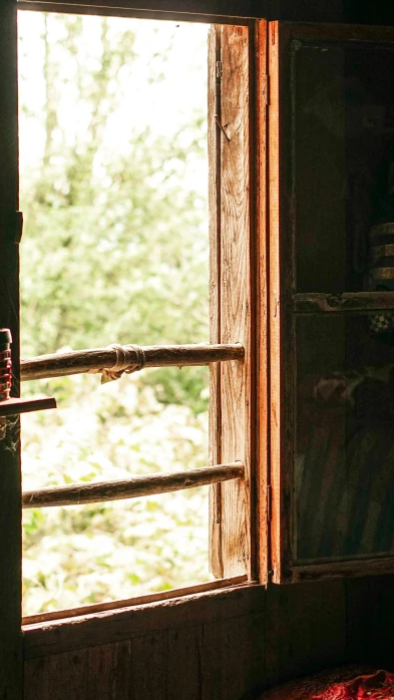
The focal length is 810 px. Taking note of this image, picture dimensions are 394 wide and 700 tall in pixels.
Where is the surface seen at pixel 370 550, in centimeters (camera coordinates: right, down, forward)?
(49, 56, 228)

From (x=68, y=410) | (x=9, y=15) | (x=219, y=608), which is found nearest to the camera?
(x=9, y=15)

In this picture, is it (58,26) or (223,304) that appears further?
(58,26)

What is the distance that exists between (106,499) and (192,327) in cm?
503

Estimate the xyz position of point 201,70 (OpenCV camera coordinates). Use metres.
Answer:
(0.04, -2.46, 7.11)

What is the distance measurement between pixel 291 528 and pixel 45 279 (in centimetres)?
504

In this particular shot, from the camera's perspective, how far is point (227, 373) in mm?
2423

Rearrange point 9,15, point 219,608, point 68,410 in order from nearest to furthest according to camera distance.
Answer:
1. point 9,15
2. point 219,608
3. point 68,410

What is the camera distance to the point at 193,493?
19.4 feet

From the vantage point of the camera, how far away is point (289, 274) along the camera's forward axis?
214 cm

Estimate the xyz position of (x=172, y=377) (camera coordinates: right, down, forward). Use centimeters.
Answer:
(-21, 24, 700)

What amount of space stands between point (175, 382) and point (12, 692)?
5.03 metres

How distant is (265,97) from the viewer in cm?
216

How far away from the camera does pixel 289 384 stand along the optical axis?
2.17 meters

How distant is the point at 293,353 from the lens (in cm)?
217

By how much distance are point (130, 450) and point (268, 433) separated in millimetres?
3969

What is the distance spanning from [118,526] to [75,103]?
356cm

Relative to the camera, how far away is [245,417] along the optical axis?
2.31m

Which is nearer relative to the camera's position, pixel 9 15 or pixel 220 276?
pixel 9 15

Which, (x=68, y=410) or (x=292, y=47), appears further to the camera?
(x=68, y=410)

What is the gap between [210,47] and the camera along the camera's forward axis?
250cm

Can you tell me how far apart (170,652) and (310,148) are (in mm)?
1414

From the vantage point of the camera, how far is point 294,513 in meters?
2.19
